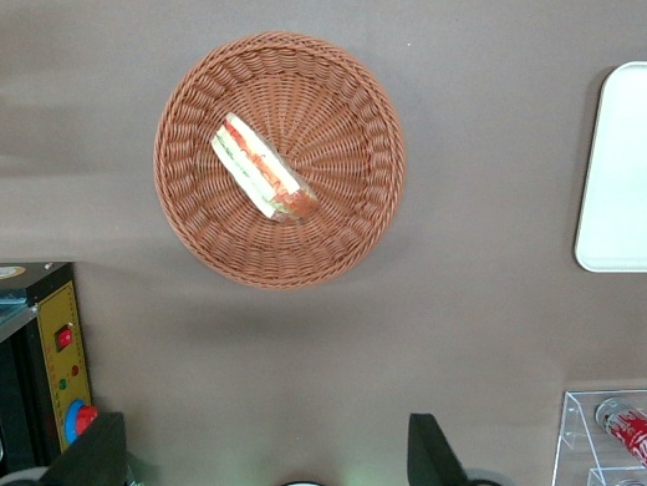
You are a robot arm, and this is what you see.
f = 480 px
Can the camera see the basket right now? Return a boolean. True
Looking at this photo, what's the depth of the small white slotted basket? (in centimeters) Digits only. Not in frame
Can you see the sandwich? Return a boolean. True
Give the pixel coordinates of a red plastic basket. Red plastic basket not found
